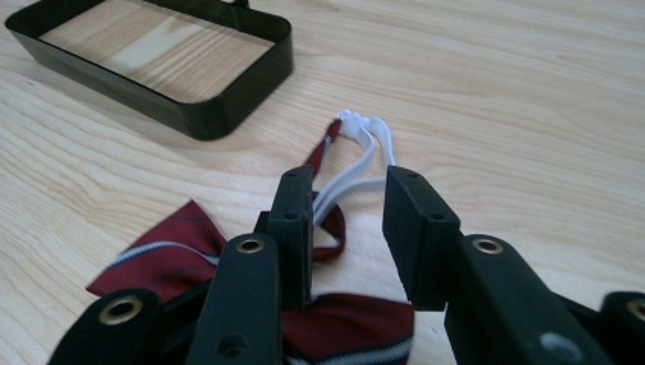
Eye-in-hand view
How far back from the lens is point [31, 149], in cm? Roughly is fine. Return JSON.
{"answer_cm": 20}
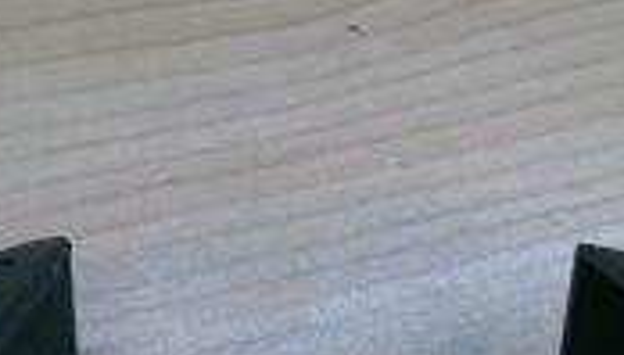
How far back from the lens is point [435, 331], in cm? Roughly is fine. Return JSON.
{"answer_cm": 12}
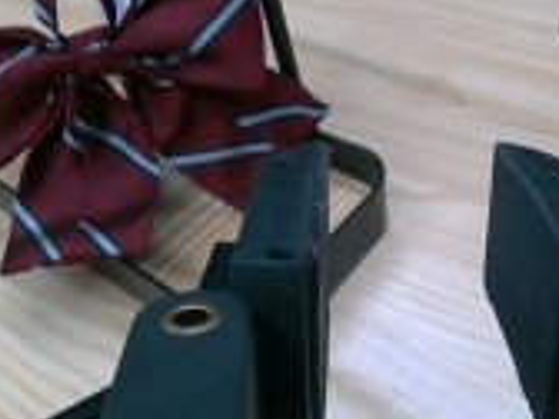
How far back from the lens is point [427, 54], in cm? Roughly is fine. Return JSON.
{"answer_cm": 38}
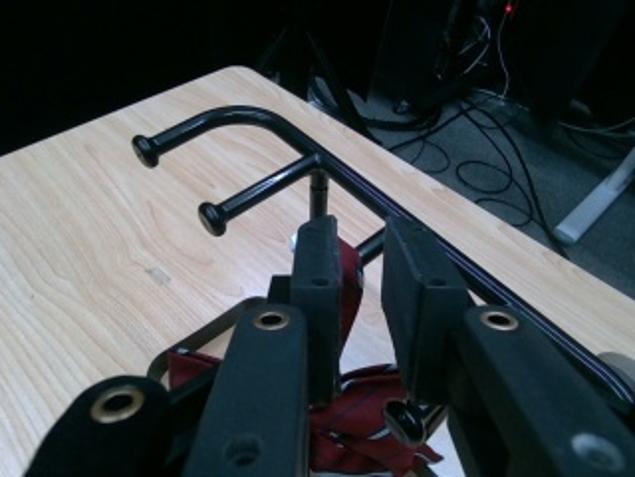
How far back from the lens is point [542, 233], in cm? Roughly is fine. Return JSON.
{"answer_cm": 131}
